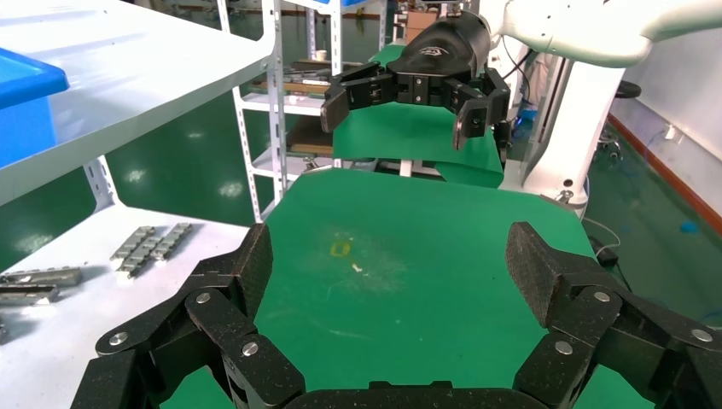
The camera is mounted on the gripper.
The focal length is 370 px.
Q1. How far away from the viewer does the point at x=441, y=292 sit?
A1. Close to 22 in.

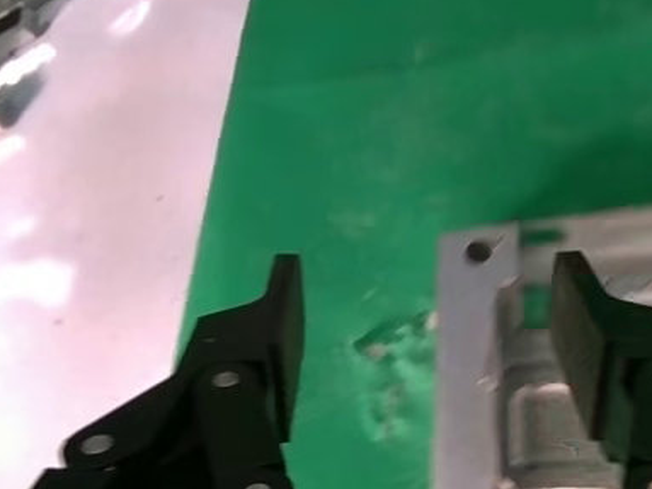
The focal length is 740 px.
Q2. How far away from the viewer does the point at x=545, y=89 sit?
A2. Close to 10 in.

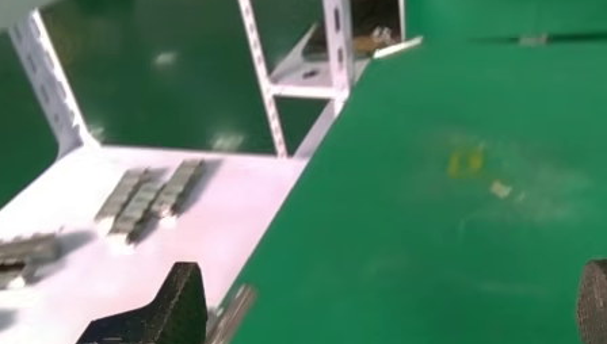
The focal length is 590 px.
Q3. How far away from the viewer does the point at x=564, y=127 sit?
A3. Close to 24 in.

